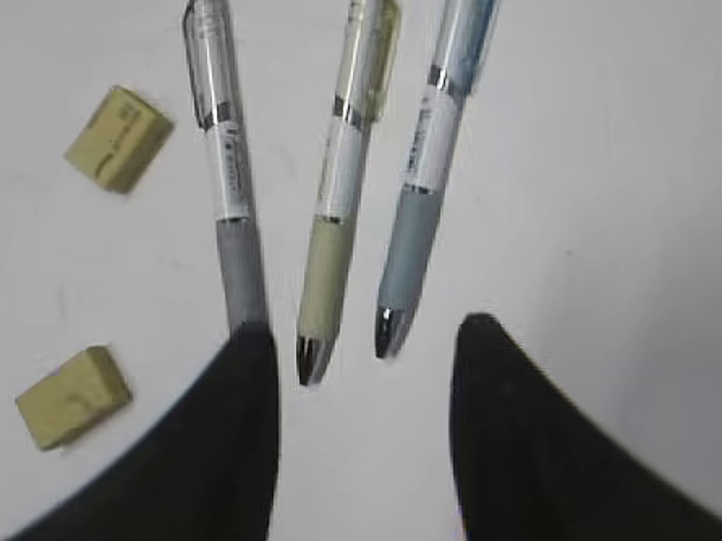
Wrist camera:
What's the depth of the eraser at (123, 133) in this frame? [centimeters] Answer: Looks like 28.4 centimeters.
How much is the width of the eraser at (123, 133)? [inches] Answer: Maybe 1.0 inches.
